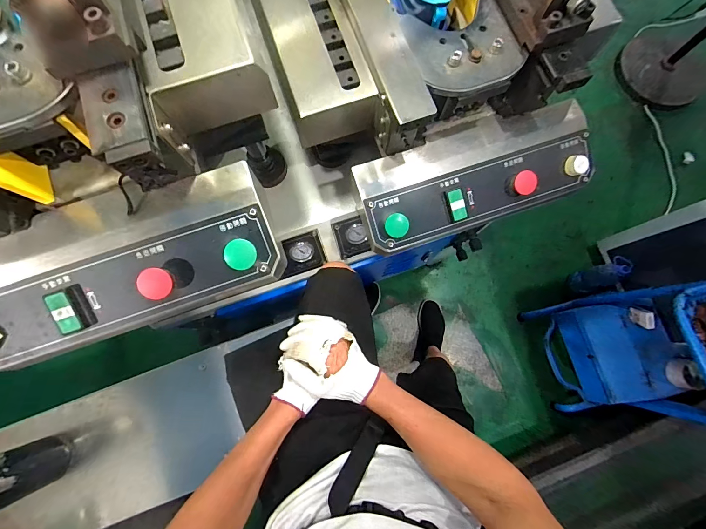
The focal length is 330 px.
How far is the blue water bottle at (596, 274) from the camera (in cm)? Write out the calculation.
Opposite edges: (570, 289), (633, 265)
Actual size ≈ 28.0 cm
Size in the image = √((633 - 570)² + (289 - 265)²) = 67 px
Depth = focal length × actual size / size in the image = 330 × 28.0 / 67 = 137.9 cm
